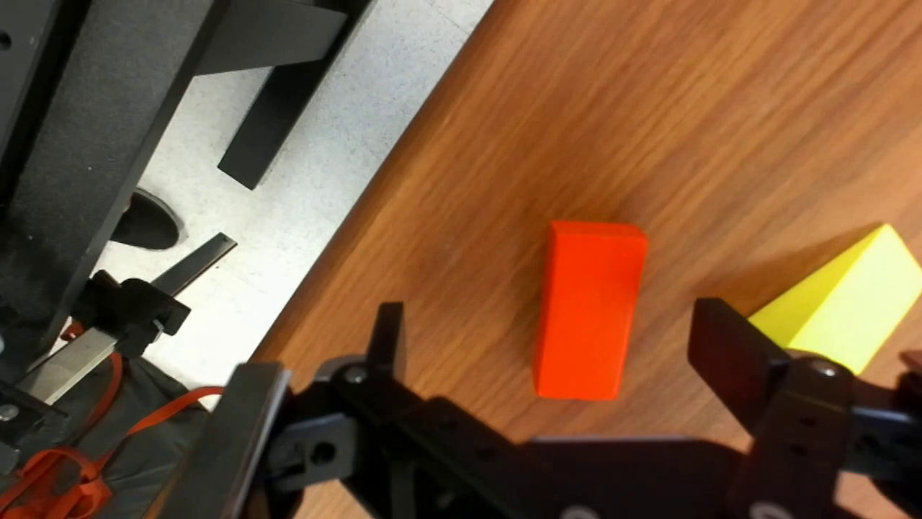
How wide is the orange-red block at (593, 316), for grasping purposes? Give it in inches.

About 1.2 in.

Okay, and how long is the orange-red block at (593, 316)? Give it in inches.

About 2.5 in.

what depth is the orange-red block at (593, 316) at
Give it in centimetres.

About 17.5 cm.

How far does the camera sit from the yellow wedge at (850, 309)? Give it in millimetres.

About 170 mm.

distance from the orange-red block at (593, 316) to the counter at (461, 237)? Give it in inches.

About 2.0 in.

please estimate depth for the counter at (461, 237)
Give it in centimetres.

About 18.2 cm.

